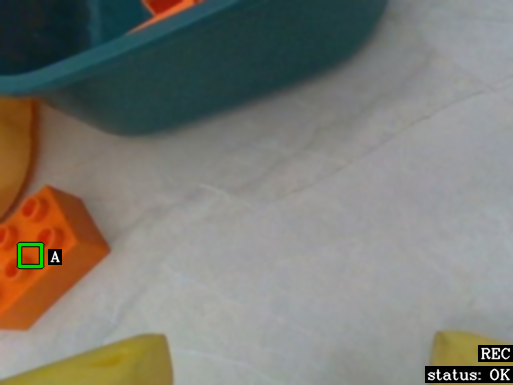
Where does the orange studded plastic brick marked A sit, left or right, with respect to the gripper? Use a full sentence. For alignment with the orange studded plastic brick marked A, the direction of travel is left.
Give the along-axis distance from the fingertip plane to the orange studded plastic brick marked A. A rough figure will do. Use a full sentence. Along the gripper's pointing direction, the orange studded plastic brick marked A lies ahead of the fingertips by 8 centimeters.
